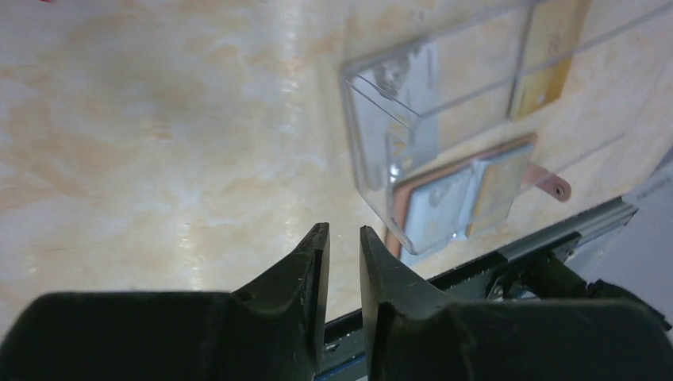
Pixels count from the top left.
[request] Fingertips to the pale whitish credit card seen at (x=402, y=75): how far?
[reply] Measured from the fingertips, the pale whitish credit card seen at (x=402, y=75) is 106 mm away.
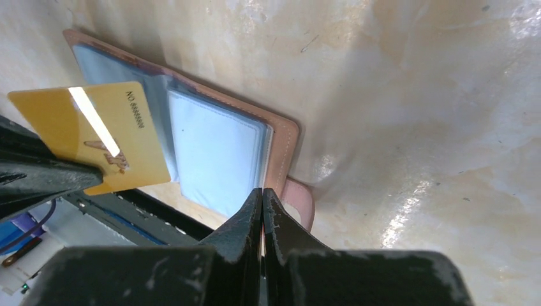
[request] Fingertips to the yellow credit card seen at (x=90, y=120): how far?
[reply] Measured from the fingertips, the yellow credit card seen at (x=90, y=120) is 96 mm away.
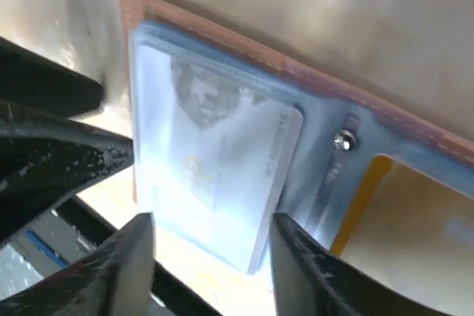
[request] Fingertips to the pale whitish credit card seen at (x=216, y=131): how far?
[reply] Measured from the fingertips, the pale whitish credit card seen at (x=216, y=131) is 30 mm away.
